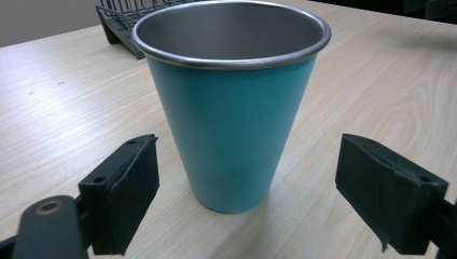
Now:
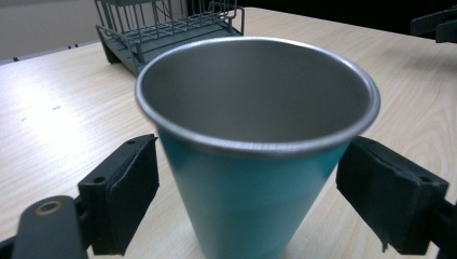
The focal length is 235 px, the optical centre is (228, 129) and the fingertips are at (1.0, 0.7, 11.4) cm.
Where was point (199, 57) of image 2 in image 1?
[189, 17]
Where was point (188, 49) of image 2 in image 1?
[178, 8]
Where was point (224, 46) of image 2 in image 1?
[211, 8]
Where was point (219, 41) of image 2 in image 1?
[206, 2]
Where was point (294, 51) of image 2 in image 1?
[268, 10]
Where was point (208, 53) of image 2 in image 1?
[197, 12]
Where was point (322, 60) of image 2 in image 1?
[290, 16]
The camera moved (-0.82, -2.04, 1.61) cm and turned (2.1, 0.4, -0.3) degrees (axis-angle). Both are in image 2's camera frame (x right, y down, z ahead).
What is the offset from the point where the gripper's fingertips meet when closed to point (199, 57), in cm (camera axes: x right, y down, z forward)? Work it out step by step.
In image 1: (189, 17)
Lens distortion: small
Corrected for the turn = (189, 17) rotated by (-2.1, -0.4, 0.3) degrees = (189, 27)
Shift in y = 27 − 57 = -30 px
Pixels from centre = 27 − 129 = -102 px
Depth = (focal length × move down − pixels from centre × move ahead) / shift = (235 × (-2.04) − (-102) × 1.61) / (-30) = (-479.4 − (-164.22)) / (-30) = -315.18 / (-30) = 10.5 cm
Right of the camera = (x − centre x) × depth / focal length = (199 − 228) × 10.5 / 235 = -1.3 cm
Down from the camera = (y − centre y) × depth / focal length = (57 − 129) × 10.5 / 235 = -3.2 cm
From the fingertips = (right, down, depth) − fingertips = (-1.3, -3.2, 10.5) − (1.0, 0.7, 11.4) = (-2.3, -3.9, -0.9) cm
If I closed now, would that point be between the fingertips? no
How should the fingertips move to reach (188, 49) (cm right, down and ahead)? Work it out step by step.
In image 1: (178, 8)
Lens distortion: small
Corrected for the turn = (178, 8) rotated by (-2.1, -0.4, 0.3) degrees = (178, 18)
Shift in y = 18 − 49 = -31 px
Pixels from centre = 18 − 129 = -111 px
Depth = (focal length × move down − pixels from centre × move ahead) / shift = (235 × (-2.04) − (-111) × 1.61) / (-31) = (-479.4 − (-178.71)) / (-31) = -300.69 / (-31) = 9.7 cm
Right of the camera = (x − centre x) × depth / focal length = (188 − 228) × 9.7 / 235 = -1.7 cm
Down from the camera = (y − centre y) × depth / focal length = (49 − 129) × 9.7 / 235 = -3.3 cm
From the fingertips = (right, down, depth) − fingertips = (-1.7, -3.3, 9.7) − (1.0, 0.7, 11.4) = (-2.7, -4.0, -1.7) cm
If I closed now, would that point be between the fingertips? no
